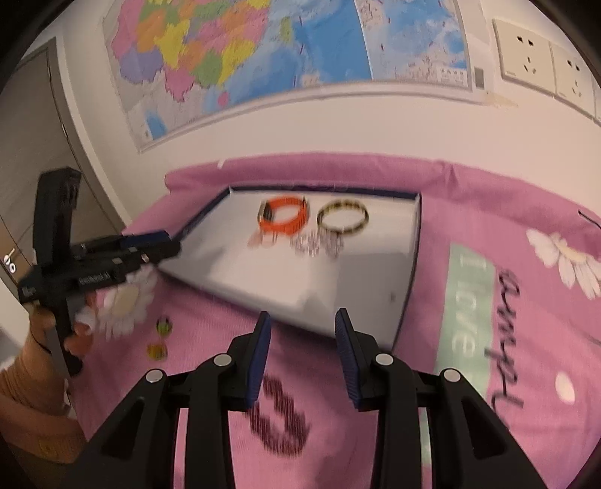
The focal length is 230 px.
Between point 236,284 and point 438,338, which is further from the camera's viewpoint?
point 236,284

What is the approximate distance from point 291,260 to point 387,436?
0.681 ft

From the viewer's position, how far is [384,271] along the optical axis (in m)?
0.205

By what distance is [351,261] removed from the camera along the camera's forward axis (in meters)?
0.222

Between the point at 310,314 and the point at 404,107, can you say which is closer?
the point at 310,314

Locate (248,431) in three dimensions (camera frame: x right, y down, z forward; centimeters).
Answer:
(-3.9, 12.5, 13.1)

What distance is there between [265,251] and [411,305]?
166 millimetres

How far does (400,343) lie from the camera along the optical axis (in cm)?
15.5

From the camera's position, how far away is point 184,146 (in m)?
0.487

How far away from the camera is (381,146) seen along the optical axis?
29.1cm

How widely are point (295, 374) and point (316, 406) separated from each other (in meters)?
0.031

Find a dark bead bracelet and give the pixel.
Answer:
[282,418]

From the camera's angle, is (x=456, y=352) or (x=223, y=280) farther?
(x=223, y=280)

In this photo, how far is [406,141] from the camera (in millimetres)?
266

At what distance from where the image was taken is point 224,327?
20.3cm

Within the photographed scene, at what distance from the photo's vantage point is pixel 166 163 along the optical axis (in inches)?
22.53

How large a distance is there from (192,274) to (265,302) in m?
0.119

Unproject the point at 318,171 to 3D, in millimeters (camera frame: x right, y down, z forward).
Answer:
(26, -142, 348)
